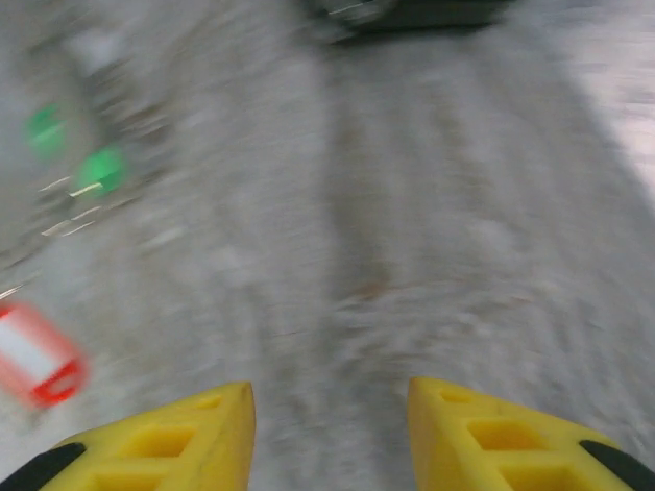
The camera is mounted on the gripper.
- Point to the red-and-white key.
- x=29, y=353
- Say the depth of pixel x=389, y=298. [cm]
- The camera is separated from pixel x=389, y=298 by 25.5 cm.
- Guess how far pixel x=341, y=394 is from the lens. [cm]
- The distance from the camera to pixel x=341, y=394 is 22.4 cm.
